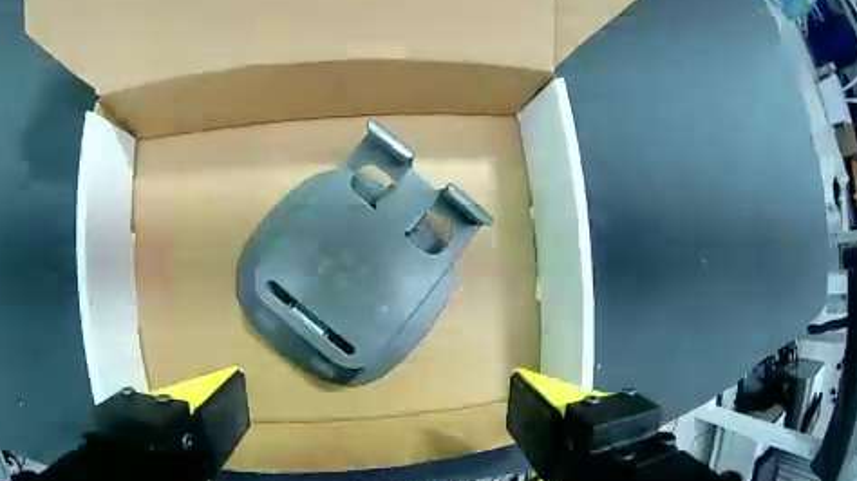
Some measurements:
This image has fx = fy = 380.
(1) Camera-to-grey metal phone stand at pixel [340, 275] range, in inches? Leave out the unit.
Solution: 5.4
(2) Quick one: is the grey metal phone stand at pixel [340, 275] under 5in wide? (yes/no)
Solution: yes
